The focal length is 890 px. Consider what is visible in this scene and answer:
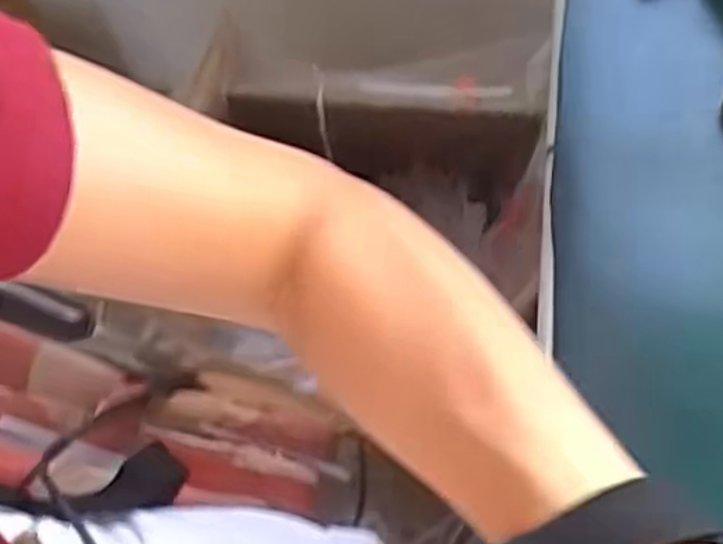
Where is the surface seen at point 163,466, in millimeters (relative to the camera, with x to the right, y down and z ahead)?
(-120, 118, 583)

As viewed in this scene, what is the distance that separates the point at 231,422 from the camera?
2.065 feet

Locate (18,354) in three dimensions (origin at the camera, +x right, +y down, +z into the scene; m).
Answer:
(-0.248, 0.057, 0.696)

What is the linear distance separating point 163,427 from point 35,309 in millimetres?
117

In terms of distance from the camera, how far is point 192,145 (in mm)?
313

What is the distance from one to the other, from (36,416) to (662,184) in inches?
17.88

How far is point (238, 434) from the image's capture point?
2.058 ft

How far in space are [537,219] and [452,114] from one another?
0.510 ft

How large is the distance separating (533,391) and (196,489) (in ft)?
1.232

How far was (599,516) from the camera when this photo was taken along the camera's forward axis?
0.778 feet

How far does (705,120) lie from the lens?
1.450 feet

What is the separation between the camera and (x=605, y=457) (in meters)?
0.263

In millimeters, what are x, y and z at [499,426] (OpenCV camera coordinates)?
(42, 45, 267)

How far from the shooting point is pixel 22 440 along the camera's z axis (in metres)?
0.637

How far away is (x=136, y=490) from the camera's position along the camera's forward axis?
57.8 centimetres

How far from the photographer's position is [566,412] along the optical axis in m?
0.272
